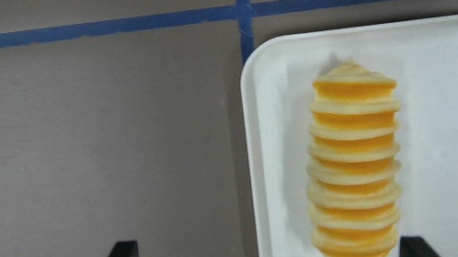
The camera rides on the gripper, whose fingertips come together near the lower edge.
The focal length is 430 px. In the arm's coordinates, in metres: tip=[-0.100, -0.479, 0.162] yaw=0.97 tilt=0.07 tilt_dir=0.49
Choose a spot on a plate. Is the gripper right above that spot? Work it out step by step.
Plate: pixel (456, 66)
Where the gripper would land: (237, 139)
Offset right in the picture ≈ 0.167 m
Offset up in the picture ≈ 0.052 m
Picture right, in the arm's axes = (cos(yaw), sin(yaw)) = (cos(0.97), sin(0.97)) = (0.565, 0.825)
Picture up, in the arm's axes = (-sin(yaw), cos(yaw)) = (-0.825, 0.565)
Move = offset right · picture right + offset up · picture up = 0.167 · (0.565, 0.825) + 0.052 · (-0.825, 0.565) = (0.051, 0.167) m
Target = tip + move = (-0.100, -0.479) + (0.051, 0.167) = (-0.049, -0.312) m
Distance to move = √(0.051² + 0.167²) = 0.175 m
Lined up (within 0.02 m)? 0.175 ≥ 0.02, so no
